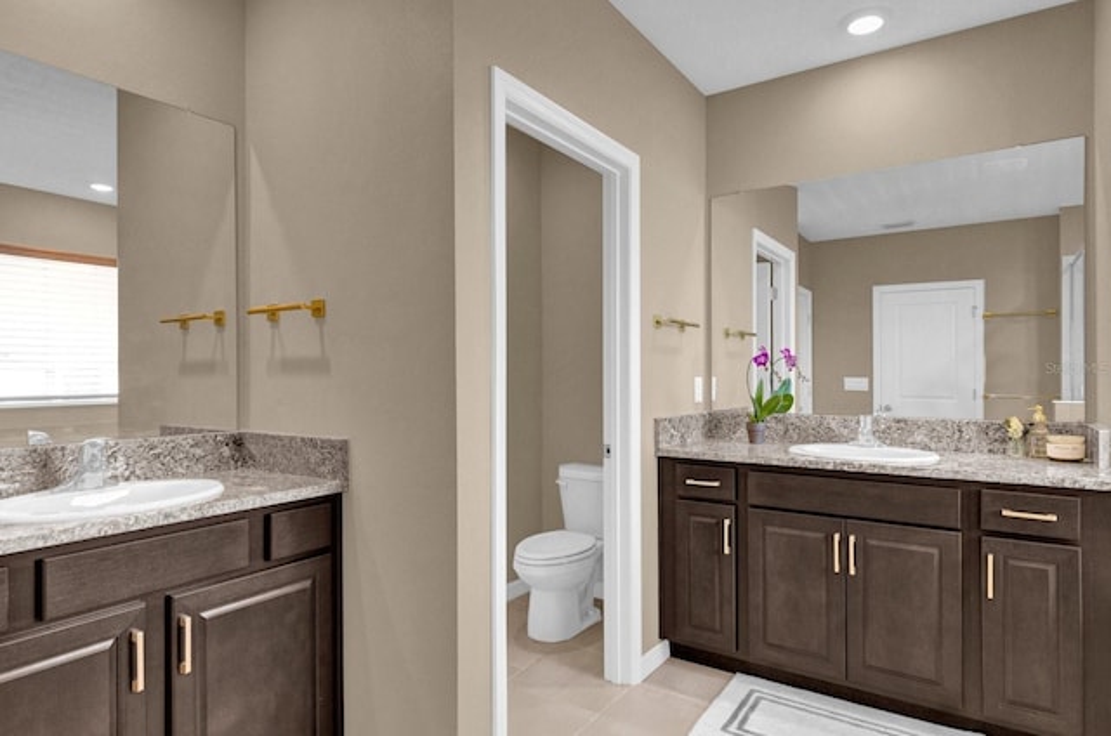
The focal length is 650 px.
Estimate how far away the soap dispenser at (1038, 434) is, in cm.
242.8
